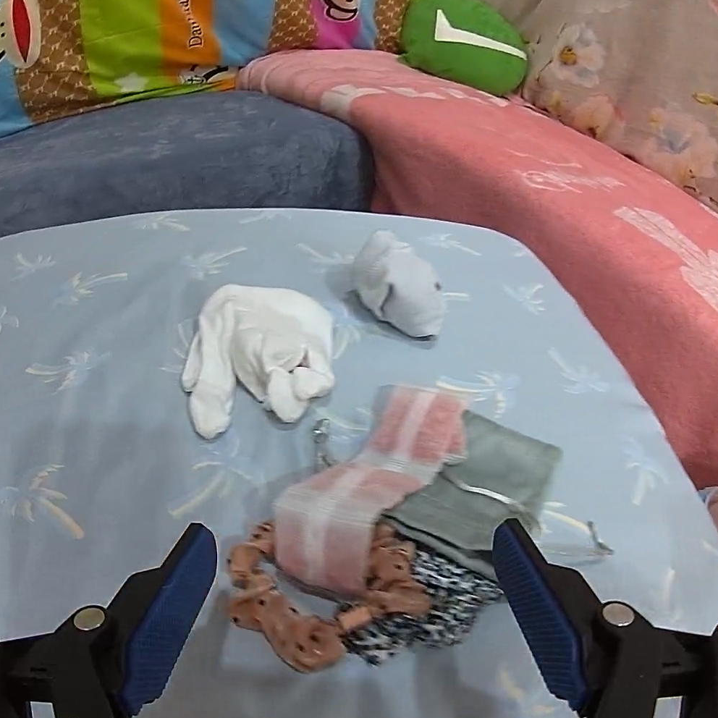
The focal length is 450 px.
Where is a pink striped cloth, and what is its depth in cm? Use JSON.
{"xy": [369, 492], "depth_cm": 17.3}
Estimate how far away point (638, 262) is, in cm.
37.2
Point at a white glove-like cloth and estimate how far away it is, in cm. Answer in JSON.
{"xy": [258, 353], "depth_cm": 22.0}
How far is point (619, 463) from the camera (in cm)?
24.3
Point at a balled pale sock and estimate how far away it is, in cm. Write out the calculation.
Position in the image: (399, 289)
Opposite edges: (358, 251), (442, 325)
Apparent size = √((442 - 358)² + (325 - 251)²) = 112 px
Physical size ≈ 6.8 cm
Depth = focal length · physical size / apparent size = 450 · 6.8 / 112 = 27.3 cm
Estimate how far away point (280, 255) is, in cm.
31.9
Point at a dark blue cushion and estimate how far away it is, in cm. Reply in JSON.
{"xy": [143, 150], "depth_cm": 47.4}
